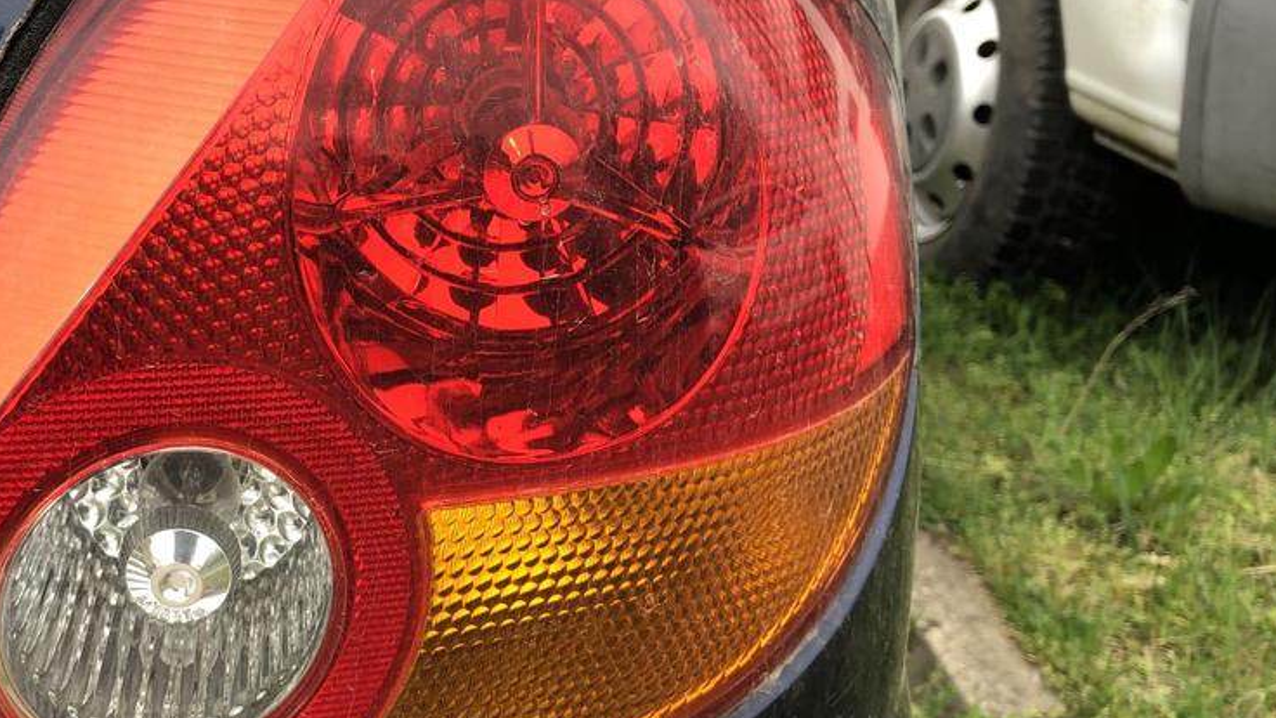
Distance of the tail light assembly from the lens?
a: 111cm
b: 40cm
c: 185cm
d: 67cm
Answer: d: 67cm
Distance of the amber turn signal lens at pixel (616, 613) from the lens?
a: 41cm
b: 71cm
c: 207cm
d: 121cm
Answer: b: 71cm
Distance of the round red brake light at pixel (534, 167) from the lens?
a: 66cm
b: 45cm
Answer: a: 66cm
